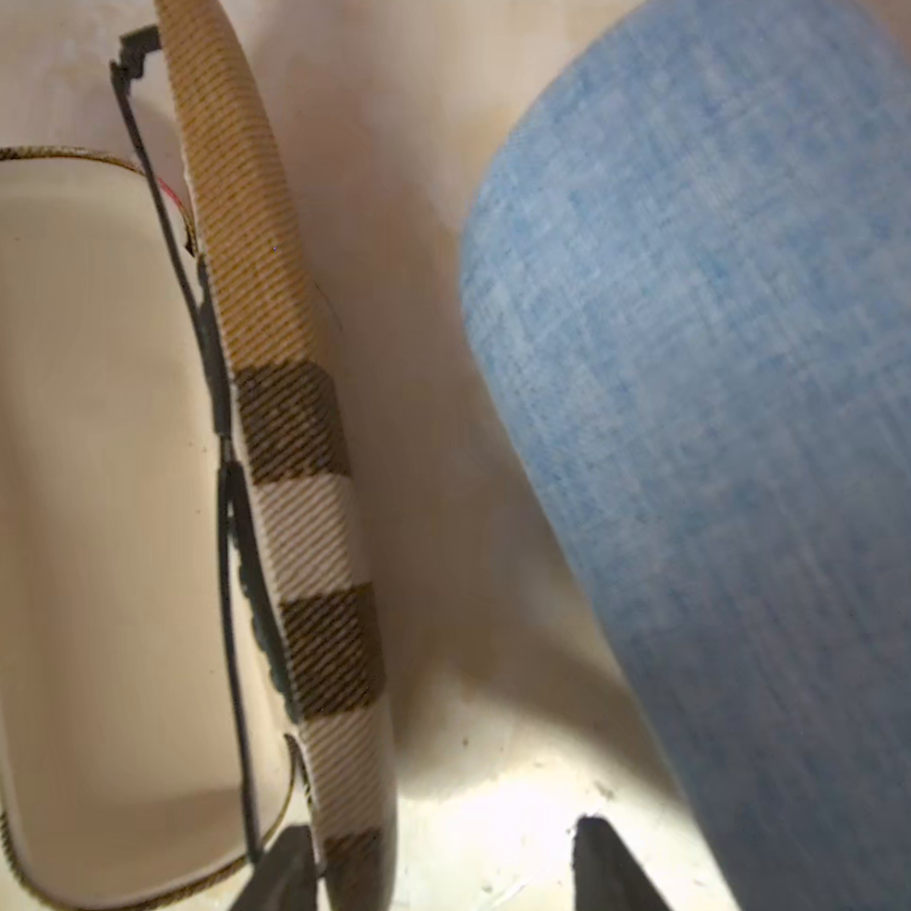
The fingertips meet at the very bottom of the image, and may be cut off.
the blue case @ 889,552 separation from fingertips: 7.3 centimeters.
